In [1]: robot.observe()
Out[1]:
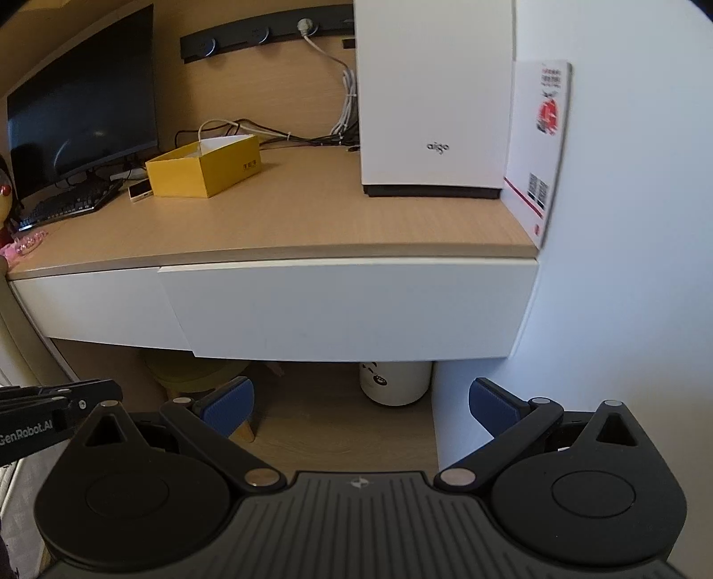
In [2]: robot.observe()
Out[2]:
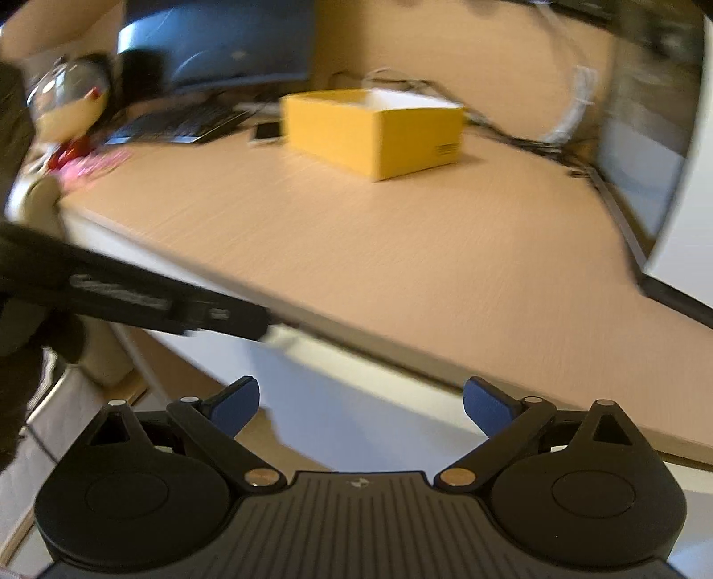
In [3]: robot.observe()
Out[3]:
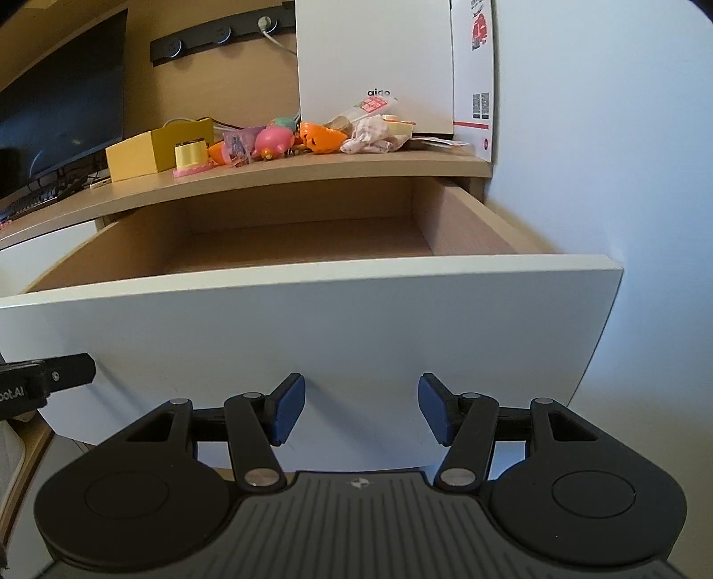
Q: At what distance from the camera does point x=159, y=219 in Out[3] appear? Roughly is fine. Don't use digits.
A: Forty-two centimetres.
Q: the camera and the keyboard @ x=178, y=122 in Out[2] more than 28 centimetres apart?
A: Yep.
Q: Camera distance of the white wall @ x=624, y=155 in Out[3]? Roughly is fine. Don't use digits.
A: Twelve centimetres.
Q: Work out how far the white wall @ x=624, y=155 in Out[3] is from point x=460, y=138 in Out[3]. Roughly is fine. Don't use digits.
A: Twenty-nine centimetres.
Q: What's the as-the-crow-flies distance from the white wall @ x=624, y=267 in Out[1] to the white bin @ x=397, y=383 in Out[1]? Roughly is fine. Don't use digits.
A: Eighty-seven centimetres.
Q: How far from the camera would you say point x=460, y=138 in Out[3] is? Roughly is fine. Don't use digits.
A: Thirty-eight centimetres.
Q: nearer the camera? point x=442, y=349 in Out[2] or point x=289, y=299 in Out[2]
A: Point x=442, y=349 in Out[2].
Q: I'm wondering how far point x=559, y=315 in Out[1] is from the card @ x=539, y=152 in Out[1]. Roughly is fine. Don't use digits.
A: Nineteen centimetres.
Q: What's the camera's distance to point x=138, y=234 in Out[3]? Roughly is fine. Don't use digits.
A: Thirty-six centimetres.
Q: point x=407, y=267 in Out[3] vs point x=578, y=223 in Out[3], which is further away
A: Point x=578, y=223 in Out[3].
